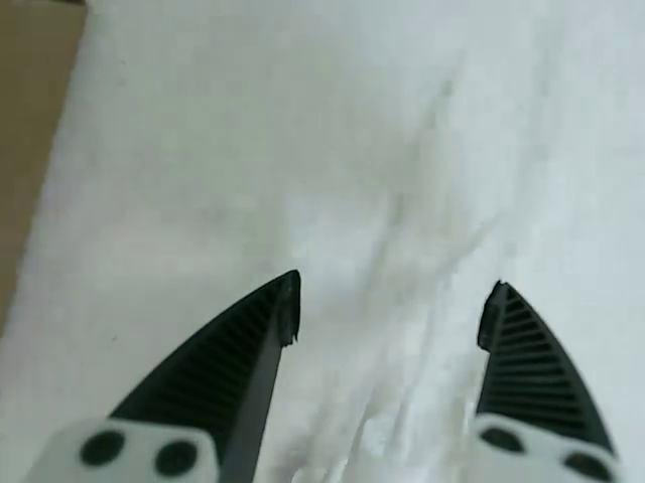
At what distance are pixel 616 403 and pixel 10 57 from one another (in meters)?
0.236

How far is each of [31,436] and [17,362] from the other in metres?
0.031

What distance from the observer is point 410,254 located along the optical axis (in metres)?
0.159

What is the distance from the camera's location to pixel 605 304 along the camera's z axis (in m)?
0.170

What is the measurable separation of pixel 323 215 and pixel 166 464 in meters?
0.096

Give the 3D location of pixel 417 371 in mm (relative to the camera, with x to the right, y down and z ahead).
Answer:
(33, 49, 173)

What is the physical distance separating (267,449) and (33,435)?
0.087 metres

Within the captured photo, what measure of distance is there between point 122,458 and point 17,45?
11.0 centimetres

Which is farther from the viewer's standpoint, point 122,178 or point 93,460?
point 122,178

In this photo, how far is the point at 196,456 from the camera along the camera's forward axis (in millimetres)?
74

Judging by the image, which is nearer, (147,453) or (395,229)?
(147,453)

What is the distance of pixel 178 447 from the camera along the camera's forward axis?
0.075 metres

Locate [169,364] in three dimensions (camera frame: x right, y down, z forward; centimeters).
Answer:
(-3.4, 2.6, 9.5)

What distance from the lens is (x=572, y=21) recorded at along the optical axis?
0.141 meters

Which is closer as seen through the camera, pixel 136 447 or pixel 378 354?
pixel 136 447

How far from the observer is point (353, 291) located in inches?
6.37

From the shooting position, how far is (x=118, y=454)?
73 mm

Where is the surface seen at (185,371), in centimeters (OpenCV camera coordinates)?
(-3.0, 2.7, 9.4)

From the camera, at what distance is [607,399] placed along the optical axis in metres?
0.180

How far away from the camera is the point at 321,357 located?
0.553 ft

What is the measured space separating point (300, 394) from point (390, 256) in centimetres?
6.4
